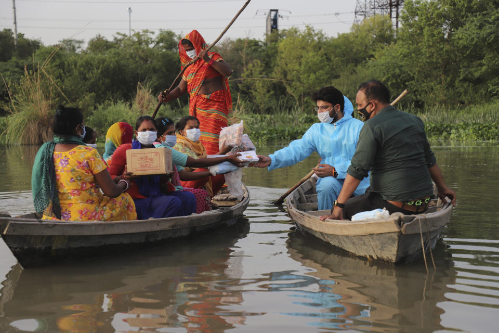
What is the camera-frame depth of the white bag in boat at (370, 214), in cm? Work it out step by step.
Edges: (351, 218), (389, 213)
Real size across the line of sight ≈ 28.2 cm
Apparent size = √((389 - 351)² + (218 - 213)²) = 38 px
Focal length ≈ 530 px
Depth = focal length · real size / apparent size = 530 · 28.2 / 38 = 393.3 cm
